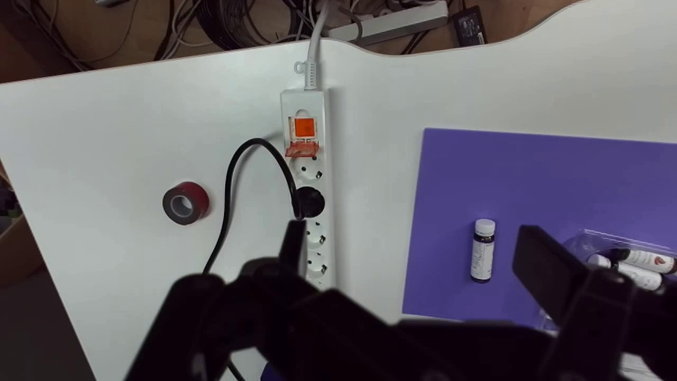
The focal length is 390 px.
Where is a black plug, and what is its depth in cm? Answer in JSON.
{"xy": [311, 201], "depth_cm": 44.7}
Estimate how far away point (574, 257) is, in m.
0.13
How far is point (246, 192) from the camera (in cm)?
50.1
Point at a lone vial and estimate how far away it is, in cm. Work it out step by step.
Location: (482, 251)
Opposite edges: (480, 282), (485, 218)
Size in pixels = √((485 − 480)² + (282 − 218)²) = 64 px
True size ≈ 8.2 cm
Distance = focal length × true size ÷ size in pixels = 390 × 8.2 ÷ 64 = 50.0 cm
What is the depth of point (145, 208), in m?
0.53
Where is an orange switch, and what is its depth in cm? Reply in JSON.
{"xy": [304, 127], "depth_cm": 42.6}
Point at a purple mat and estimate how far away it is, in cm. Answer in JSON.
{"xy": [502, 174], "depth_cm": 45.2}
